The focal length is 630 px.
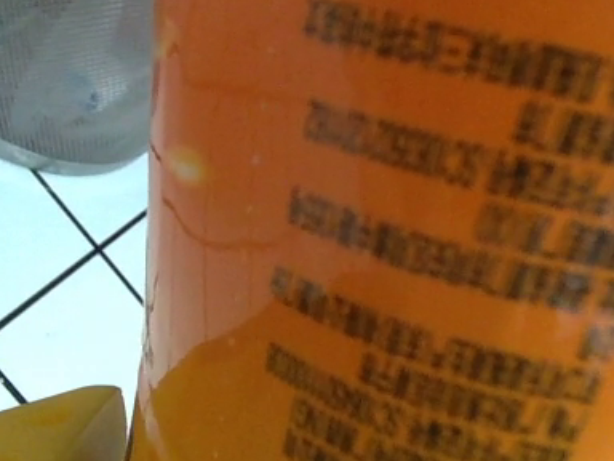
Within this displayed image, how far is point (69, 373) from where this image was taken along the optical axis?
1.123 ft

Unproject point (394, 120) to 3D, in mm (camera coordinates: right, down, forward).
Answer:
(7, -8, 48)

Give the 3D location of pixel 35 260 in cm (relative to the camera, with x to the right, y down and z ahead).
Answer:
(-15.5, 1.7, 35.8)

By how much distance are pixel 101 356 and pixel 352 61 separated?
346 millimetres

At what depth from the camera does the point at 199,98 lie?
5.7 centimetres

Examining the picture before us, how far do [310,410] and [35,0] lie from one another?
29.3 centimetres

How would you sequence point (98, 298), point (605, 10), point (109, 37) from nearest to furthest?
point (605, 10)
point (109, 37)
point (98, 298)

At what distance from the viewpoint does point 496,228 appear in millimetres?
47

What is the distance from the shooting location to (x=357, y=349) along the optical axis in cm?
5.2

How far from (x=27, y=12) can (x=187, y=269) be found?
0.282m

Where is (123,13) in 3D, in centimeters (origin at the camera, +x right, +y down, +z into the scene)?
(-8.6, -10.2, 28.8)

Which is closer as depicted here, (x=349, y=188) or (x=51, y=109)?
(x=349, y=188)

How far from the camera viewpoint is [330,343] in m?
0.053

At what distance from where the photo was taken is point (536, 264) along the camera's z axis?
1.88 inches

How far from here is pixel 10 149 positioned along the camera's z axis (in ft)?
1.195

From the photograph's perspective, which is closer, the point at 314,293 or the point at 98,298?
the point at 314,293

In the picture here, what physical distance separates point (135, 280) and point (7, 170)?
0.103 meters

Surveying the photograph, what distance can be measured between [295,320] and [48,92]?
31.7 centimetres

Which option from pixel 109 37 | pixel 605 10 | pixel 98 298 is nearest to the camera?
pixel 605 10

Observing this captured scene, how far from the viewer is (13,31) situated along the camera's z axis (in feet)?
0.982

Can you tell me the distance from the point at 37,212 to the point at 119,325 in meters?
0.084

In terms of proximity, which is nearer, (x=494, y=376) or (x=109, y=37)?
(x=494, y=376)

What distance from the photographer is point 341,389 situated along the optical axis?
53 millimetres
